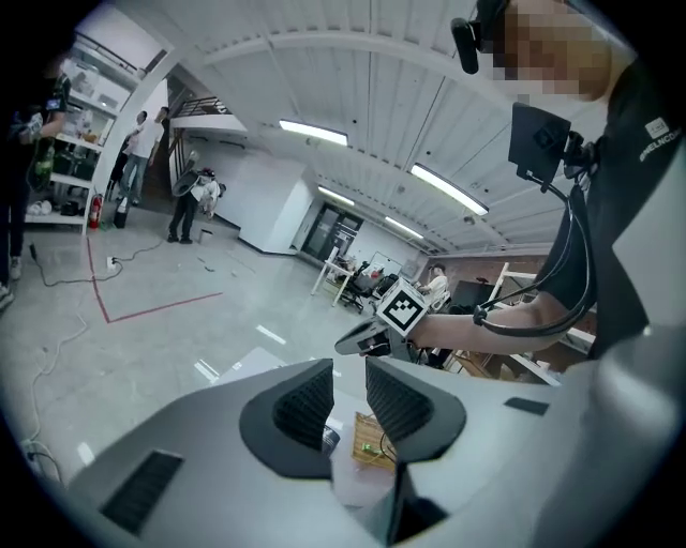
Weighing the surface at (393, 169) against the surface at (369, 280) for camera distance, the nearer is the surface at (393, 169).
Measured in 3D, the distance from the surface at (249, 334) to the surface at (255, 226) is 374 cm.
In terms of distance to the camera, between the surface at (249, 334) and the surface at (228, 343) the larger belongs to the surface at (249, 334).
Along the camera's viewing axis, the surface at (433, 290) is 242 cm out.
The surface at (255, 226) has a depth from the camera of 407 cm.
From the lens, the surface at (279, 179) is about 385 cm away.
